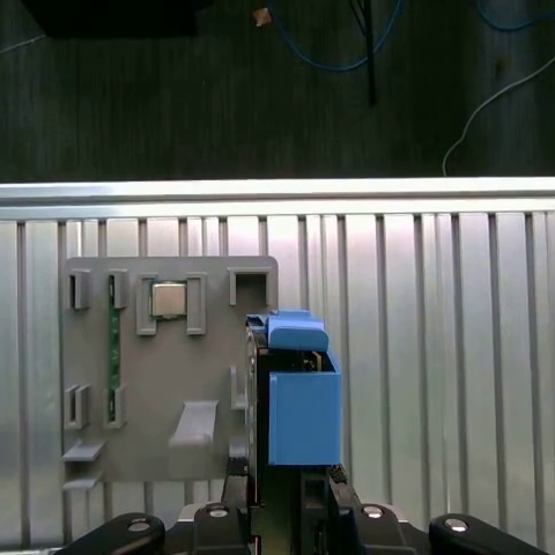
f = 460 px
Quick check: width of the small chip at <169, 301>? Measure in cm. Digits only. 3.1
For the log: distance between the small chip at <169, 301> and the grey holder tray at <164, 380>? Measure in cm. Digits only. 7.8
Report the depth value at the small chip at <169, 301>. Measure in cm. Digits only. 43.3
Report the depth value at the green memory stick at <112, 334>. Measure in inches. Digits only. 16.6
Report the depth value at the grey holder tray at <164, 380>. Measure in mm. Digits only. 441
